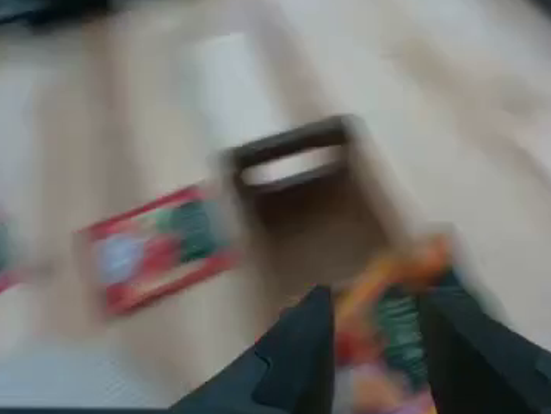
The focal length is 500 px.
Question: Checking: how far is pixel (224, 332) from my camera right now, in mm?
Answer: 260 mm

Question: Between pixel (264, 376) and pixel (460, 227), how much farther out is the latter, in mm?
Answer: 205 mm

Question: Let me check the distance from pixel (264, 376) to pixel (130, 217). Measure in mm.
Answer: 261 mm

